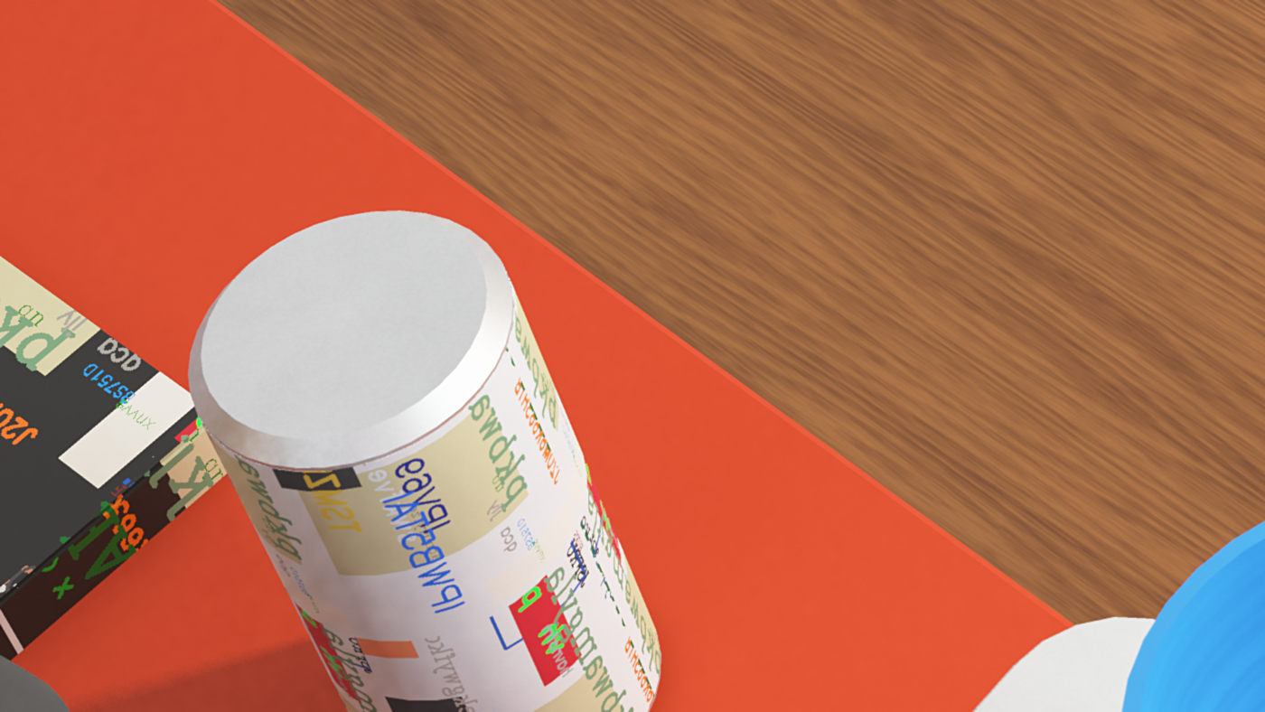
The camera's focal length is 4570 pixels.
1. how far is it the point at column 529, row 430 to the can at column 419, row 475
about 28 millimeters
2. please estimate depth for the point at column 3, row 442
about 1041 millimeters
3. Tell me the distance from the viewpoint to the can at column 419, row 475.
about 873 millimeters
4. The point at column 529, row 430 is how far from the camera?
about 890 millimeters
5. What distance separates the point at column 315, row 234 from the point at column 418, row 308?
about 33 millimeters
6. is the point at column 699, row 127 closer than 3400 millimeters to the camera
Return a boolean.
true
7. Does the camera see the point at column 315, row 234 from a shorter distance than the point at column 1259, row 599? Return a boolean.
false
8. Judging by depth only, is the point at column 418, row 308 nearer to the viewer than the point at column 1178, row 56? Return a boolean.
true
